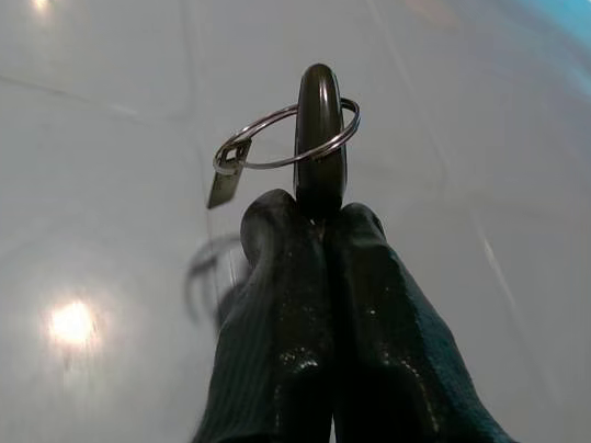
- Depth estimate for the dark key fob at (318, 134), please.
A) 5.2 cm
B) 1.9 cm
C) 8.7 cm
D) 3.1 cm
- C) 8.7 cm
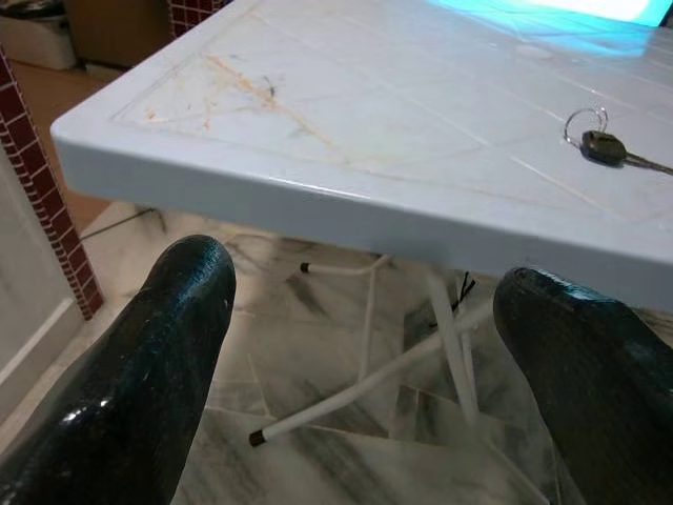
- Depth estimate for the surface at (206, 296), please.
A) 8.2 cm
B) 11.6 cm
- A) 8.2 cm
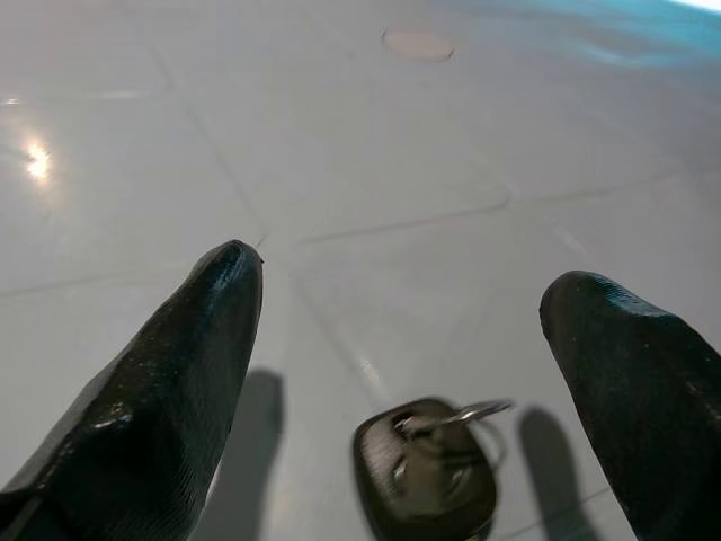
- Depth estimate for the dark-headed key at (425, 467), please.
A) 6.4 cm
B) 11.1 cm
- B) 11.1 cm
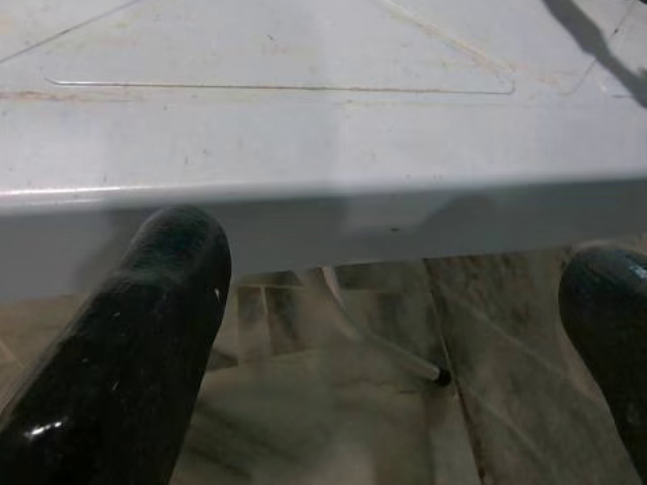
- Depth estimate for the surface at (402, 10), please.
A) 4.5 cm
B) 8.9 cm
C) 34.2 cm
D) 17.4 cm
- D) 17.4 cm
